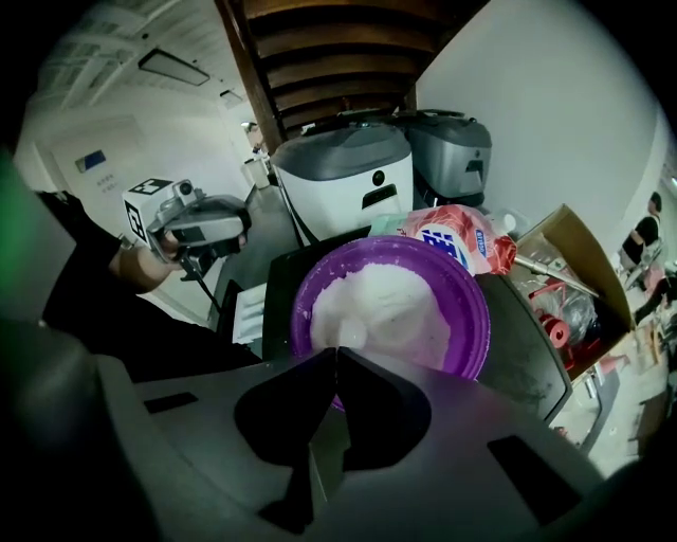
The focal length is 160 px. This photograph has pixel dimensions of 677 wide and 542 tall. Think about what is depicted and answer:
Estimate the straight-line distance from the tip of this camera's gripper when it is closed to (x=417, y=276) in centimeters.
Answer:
13.9

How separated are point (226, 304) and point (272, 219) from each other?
7.913 feet

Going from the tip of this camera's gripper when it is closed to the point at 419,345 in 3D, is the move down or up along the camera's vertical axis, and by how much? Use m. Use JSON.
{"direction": "down", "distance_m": 0.030}

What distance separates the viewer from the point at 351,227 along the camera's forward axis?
1.909ft

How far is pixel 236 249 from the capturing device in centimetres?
21.6

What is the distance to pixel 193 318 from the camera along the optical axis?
131.0 centimetres

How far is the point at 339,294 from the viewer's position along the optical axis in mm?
183

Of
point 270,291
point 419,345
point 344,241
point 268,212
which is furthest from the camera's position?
point 268,212

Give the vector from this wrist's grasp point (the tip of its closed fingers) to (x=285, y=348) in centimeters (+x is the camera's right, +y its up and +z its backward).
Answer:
(-9.1, -9.7, -16.9)

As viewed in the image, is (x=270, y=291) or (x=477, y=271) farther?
(x=270, y=291)

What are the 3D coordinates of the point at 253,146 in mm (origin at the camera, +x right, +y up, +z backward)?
(-2194, 3244, -3294)

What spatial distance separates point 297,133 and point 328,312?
6.197ft

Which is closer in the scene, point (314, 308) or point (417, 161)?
point (314, 308)

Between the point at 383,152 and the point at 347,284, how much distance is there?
0.492m

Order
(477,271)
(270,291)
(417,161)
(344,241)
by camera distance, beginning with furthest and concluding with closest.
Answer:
(417,161) → (344,241) → (270,291) → (477,271)

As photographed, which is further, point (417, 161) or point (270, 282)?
point (417, 161)

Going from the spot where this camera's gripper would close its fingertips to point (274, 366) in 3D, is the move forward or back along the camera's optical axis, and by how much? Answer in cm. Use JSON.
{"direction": "back", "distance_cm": 3.7}

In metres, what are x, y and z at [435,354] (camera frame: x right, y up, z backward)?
(0.106, -0.091, -0.143)

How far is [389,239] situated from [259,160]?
4800mm

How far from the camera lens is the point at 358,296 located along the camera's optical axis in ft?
0.619

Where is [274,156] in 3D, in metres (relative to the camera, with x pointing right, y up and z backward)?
(-0.282, 0.516, -0.608)

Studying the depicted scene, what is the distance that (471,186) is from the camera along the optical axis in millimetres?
712

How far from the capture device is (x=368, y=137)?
1.309 ft

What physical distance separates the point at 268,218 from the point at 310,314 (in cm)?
284.0

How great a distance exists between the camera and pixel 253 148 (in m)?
3.320

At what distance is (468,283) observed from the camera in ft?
0.395
